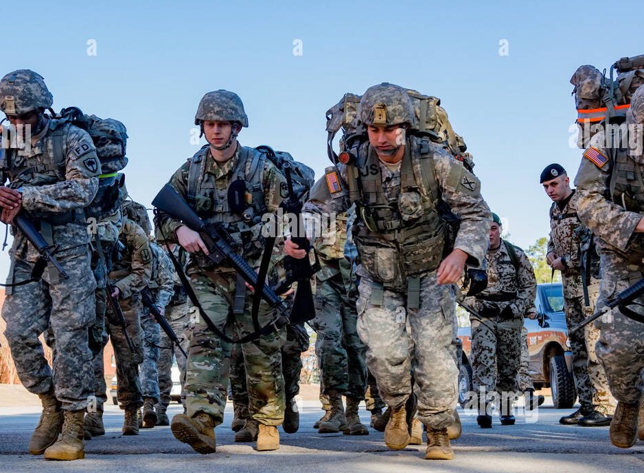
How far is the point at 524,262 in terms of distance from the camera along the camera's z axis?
31.7ft

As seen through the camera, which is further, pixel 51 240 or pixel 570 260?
pixel 570 260

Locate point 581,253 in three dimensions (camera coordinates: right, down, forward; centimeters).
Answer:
(247, 16, 863)

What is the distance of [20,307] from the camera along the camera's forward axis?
19.5 feet

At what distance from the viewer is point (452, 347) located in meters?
5.80

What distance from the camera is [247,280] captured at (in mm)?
6217

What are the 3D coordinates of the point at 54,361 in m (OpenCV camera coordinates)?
(-1.75, 0.82, 5.84)

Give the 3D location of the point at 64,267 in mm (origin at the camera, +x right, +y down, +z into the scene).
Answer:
(-1722, 208, 5974)

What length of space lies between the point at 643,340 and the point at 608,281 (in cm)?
45

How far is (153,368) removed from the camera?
10.3 meters

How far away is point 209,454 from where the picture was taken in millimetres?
5879

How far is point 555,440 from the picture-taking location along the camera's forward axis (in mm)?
7095

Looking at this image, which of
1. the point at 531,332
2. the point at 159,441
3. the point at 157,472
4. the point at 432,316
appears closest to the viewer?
the point at 157,472

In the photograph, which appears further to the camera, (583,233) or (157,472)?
(583,233)

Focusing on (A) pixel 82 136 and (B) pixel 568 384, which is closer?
(A) pixel 82 136

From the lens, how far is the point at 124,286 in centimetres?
932

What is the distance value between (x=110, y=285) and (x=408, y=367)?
13.0 ft

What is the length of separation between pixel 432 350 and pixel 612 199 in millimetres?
1498

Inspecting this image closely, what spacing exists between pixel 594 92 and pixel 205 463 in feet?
14.7

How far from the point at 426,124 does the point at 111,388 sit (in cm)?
2314

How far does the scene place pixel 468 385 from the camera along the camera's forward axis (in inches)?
574

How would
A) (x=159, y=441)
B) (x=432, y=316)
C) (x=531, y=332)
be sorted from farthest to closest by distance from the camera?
(x=531, y=332) > (x=159, y=441) > (x=432, y=316)

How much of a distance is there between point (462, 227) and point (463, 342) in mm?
9859
